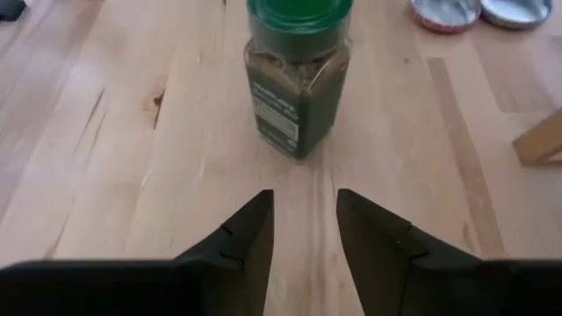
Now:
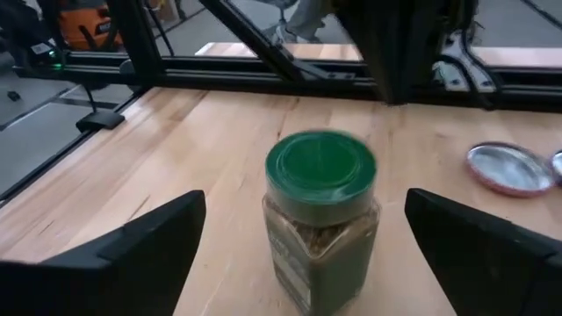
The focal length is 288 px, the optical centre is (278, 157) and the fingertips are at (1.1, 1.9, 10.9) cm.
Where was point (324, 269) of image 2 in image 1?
[310, 102]
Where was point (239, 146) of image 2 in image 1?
[183, 21]
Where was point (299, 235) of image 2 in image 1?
[285, 75]
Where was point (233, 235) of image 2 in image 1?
[207, 110]
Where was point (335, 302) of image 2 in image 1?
[316, 135]
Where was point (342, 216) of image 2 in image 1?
[324, 48]
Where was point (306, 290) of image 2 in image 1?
[294, 128]
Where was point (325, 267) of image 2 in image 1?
[311, 99]
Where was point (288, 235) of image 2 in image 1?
[276, 78]
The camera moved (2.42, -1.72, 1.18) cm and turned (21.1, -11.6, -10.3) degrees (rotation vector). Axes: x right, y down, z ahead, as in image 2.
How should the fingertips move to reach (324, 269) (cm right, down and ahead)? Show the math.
Same point in image 1: (310, 102)
Lens distortion: small
Corrected for the turn = (310, 102) rotated by (-21.1, 11.6, 10.3) degrees = (372, 222)
Disparity in x = 372 - 324 = 48 px
Pixels from centre = 372 - 278 = 94 px
Depth = (focal length * move right - pixels from centre * move ahead) / disparity = (288 * 2.42 - 94 * 1.18) / 48 = (696.96 - 110.92) / 48 = 586.04 / 48 = 12.2 cm
Right of the camera = (x - centre x) * depth / focal length = (324 - 278) * 12.2 / 288 = 1.9 cm
Down from the camera = (y - centre y) * depth / focal length = (269 - 157) * 12.2 / 288 = 4.7 cm
Offset = (right, down, depth) - fingertips = (1.9, 4.7, 12.2) - (1.1, 1.9, 10.9) = (0.8, 2.8, 1.3) cm
If I closed now, would that point be between the fingertips? no
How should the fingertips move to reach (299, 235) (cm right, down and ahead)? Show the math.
Same point in image 1: (285, 75)
Lens distortion: small
Corrected for the turn = (285, 75) rotated by (-21.1, 11.6, 10.3) degrees = (349, 190)
Disparity in x = 349 - 299 = 50 px
Pixels from centre = 349 - 278 = 71 px
Depth = (focal length * move right - pixels from centre * move ahead) / disparity = (288 * 2.42 - 71 * 1.18) / 50 = (696.96 - 83.78) / 50 = 613.18 / 50 = 12.3 cm
Right of the camera = (x - centre x) * depth / focal length = (299 - 278) * 12.3 / 288 = 0.9 cm
Down from the camera = (y - centre y) * depth / focal length = (235 - 157) * 12.3 / 288 = 3.3 cm
Offset = (right, down, depth) - fingertips = (0.9, 3.3, 12.3) - (1.1, 1.9, 10.9) = (-0.2, 1.4, 1.4) cm
If I closed now, would that point be between the fingertips? no
